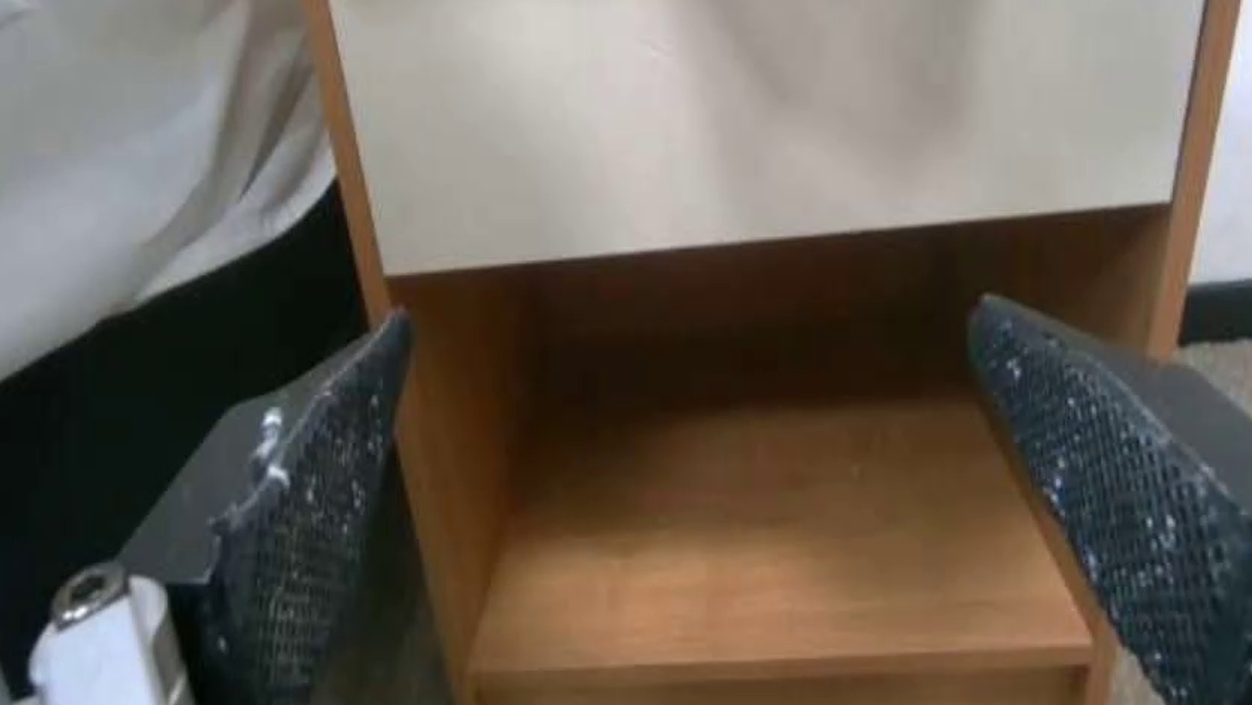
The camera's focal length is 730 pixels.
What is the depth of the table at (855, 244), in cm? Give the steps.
Actual size ≈ 39.4 cm
Edge pixels: (360, 257), (1191, 236)
Apparent size = √((1191 − 360)² + (257 − 236)²) = 831 px
Distance = focal length × actual size ÷ apparent size = 730 × 39.4 ÷ 831 = 34.6 cm
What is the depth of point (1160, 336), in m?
0.356
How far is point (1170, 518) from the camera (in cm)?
8.7
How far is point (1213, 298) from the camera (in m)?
0.703
